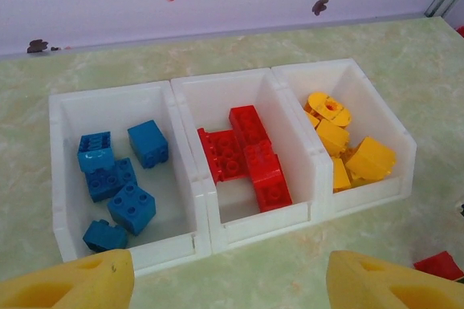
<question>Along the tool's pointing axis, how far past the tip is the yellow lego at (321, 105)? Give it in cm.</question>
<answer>33cm forward.</answer>
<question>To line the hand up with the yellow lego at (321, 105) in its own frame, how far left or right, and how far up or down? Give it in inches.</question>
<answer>You'd move 5in right and 3in down.</answer>
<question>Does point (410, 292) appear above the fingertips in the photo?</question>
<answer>No.</answer>
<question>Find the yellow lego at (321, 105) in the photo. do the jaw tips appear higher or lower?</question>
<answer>The jaw tips are lower in the photo.</answer>
